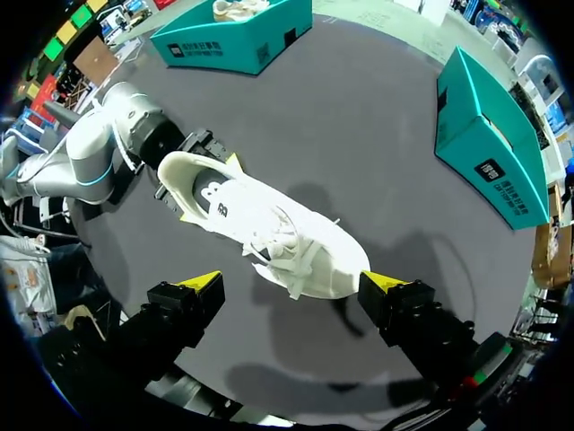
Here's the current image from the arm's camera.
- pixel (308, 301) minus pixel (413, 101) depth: -5 cm
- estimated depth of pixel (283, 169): 29 cm
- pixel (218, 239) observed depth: 28 cm
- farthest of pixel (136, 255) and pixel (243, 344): pixel (136, 255)
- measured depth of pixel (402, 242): 26 cm
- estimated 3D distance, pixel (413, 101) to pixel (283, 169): 33 cm
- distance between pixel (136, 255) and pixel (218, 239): 20 cm
